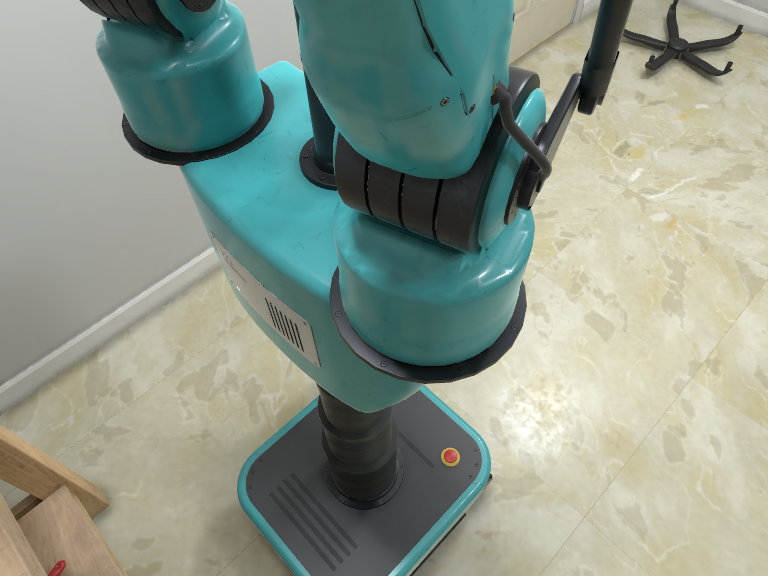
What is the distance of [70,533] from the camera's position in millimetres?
1310

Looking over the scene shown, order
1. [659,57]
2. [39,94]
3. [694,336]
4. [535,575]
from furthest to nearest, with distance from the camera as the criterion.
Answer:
1. [659,57]
2. [694,336]
3. [535,575]
4. [39,94]

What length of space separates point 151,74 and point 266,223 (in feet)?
0.561

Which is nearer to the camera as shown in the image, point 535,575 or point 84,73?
point 84,73

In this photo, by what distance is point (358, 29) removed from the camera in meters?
0.186

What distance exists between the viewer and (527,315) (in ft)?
6.315

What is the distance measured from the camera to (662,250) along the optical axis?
2.079m

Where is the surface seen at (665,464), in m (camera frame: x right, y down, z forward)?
(0.822, 0.515, 1.624)

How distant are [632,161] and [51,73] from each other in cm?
211.3

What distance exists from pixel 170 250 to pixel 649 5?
2.868 metres

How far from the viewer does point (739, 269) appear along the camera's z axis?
2023 millimetres

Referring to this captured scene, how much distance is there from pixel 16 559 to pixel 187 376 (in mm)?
1130

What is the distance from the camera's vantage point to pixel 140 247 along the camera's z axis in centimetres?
176.7

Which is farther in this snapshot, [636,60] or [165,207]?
[636,60]

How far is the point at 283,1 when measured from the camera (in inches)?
63.34

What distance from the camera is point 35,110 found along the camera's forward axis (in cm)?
130.1

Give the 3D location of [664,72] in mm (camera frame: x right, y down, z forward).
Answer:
(1367, -1050, 2710)

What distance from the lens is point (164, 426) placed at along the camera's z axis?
1.715m

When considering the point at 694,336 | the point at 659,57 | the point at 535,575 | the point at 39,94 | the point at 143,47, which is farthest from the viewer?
the point at 659,57

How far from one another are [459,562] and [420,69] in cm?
152.8

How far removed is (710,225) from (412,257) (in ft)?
7.169

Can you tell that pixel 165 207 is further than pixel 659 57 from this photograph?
No

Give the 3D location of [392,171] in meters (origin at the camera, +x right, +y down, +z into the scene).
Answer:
(0.005, -0.065, 0.313)
